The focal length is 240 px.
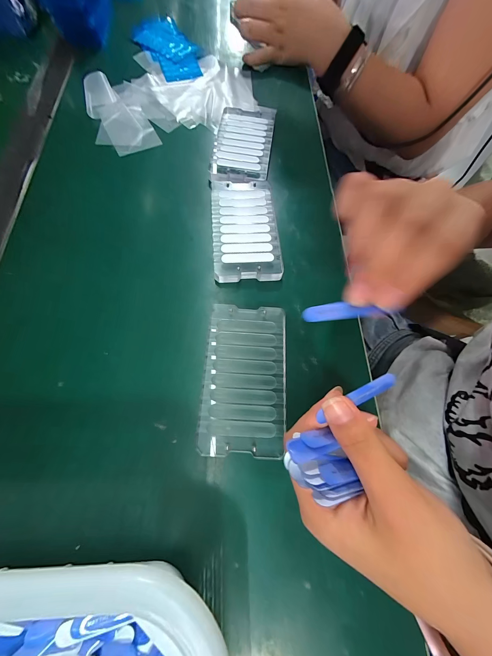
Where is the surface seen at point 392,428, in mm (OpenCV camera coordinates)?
(174, 120, 287)

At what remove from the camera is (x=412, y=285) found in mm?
123

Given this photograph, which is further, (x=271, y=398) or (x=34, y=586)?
(x=271, y=398)

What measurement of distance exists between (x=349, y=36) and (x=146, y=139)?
0.304 meters

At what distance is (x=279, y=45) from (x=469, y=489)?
59.5cm

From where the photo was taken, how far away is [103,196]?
27.5 cm

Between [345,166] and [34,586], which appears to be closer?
[34,586]

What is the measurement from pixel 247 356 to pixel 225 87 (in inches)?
15.38

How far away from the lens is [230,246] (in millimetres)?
243

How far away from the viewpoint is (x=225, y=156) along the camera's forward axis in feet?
0.935

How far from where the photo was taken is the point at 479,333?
0.879 feet

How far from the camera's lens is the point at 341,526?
0.391ft

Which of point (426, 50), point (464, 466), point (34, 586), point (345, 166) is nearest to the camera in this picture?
point (34, 586)

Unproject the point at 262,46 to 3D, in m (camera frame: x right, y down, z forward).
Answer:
(0.025, -0.411, 0.352)

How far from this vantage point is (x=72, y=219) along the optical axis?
26.0cm

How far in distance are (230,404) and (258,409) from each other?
0.074 ft

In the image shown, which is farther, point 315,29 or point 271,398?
point 315,29

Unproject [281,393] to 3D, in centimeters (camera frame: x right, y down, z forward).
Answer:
(2.9, 5.3, 19.5)

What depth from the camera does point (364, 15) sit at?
0.362m

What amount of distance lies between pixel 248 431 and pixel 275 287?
0.447ft

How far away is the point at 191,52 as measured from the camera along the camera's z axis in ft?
1.189

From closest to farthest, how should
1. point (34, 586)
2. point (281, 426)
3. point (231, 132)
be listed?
point (34, 586)
point (281, 426)
point (231, 132)

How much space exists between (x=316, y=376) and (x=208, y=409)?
9.6 cm
